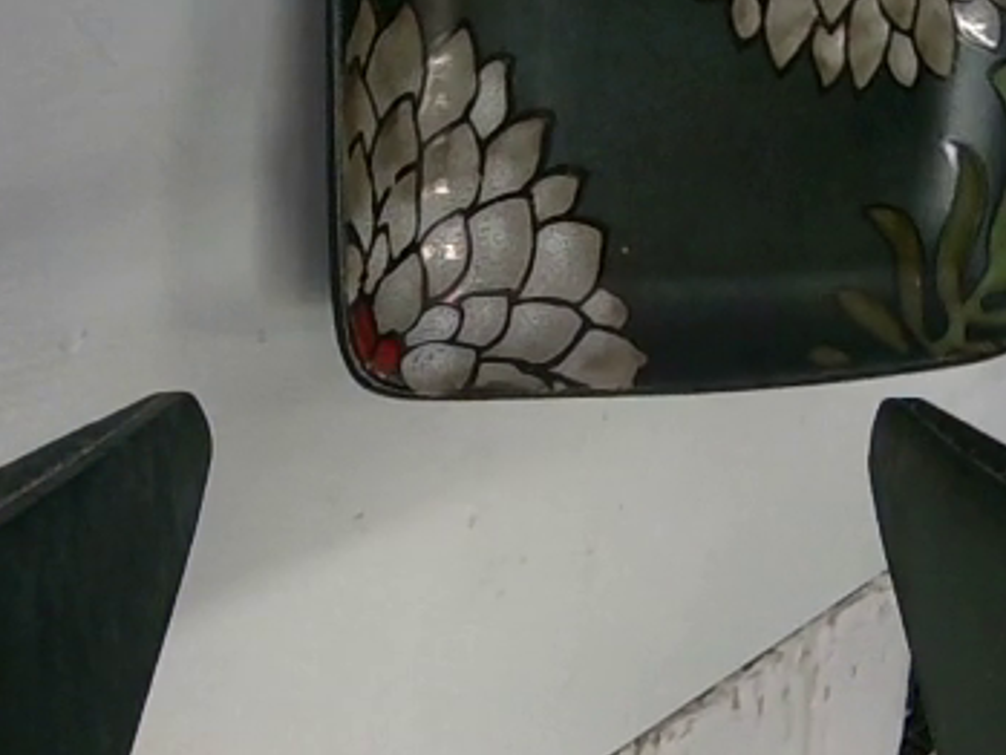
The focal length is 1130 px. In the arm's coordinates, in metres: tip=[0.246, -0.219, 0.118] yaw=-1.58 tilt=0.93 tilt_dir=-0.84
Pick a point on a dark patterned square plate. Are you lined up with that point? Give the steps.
Dark patterned square plate: pixel (701, 90)
Where the gripper would land, going straight down: (189, 261)
Error right in the image ≈ 0.101 m
Error up in the image ≈ 0.028 m
Image right, in the arm's axes = (cos(yaw), sin(yaw)) = (cos(-1.58), sin(-1.58)) = (-0.009, -1.000)
Image up, in the arm's axes = (-sin(yaw), cos(yaw)) = (1.000, -0.009)
Move = error right × image right + error up × image up = 0.101 × (-0.009, -1.000) + 0.028 × (1.000, -0.009) = (0.027, -0.101) m
New position = tip + move = (0.246, -0.219) + (0.027, -0.101) = (0.273, -0.320) m
Length of the move = √(0.027² + (-0.101)²) = 0.105 m
Lined up (within 0.02 m)? 0.105 ≥ 0.02, so no
